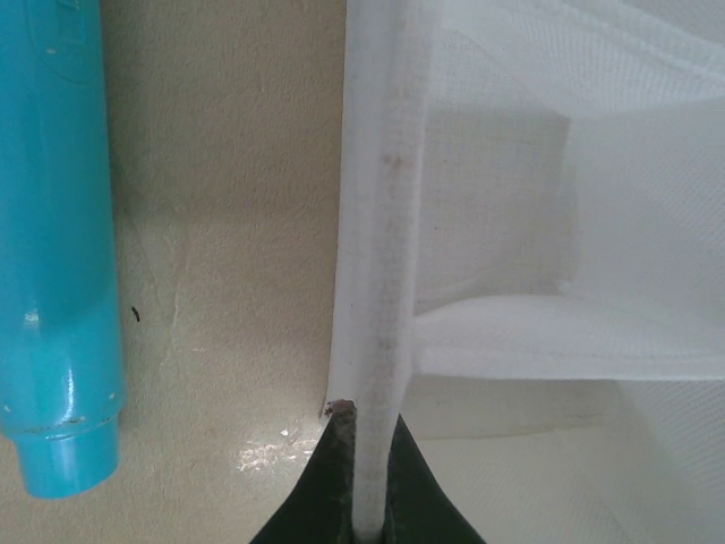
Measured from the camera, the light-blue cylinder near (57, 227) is 11 cm away.
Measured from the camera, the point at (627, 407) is 18 cm away.
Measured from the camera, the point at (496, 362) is 16 cm away.
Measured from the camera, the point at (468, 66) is 15 cm away.
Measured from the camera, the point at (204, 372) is 15 cm away.
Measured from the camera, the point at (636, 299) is 17 cm away.
